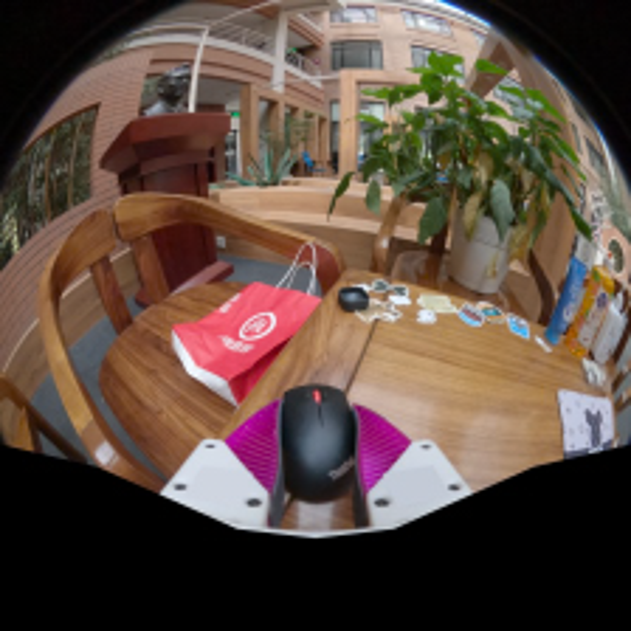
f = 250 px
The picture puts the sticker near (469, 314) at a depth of 34.3 cm.
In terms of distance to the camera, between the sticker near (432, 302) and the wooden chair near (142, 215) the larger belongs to the wooden chair.
